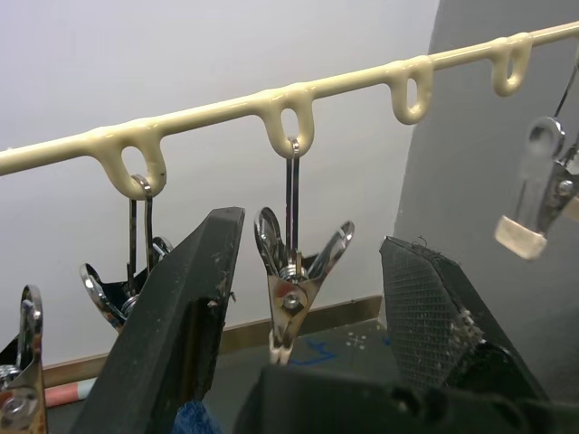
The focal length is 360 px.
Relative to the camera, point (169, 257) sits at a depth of 0.08 meters.
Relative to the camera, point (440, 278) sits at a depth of 0.08 meters.
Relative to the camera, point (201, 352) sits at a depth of 0.07 meters.
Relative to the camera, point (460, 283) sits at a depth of 0.08 meters.
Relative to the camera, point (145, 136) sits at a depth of 0.13 meters.
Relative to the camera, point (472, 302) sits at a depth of 0.07 meters.
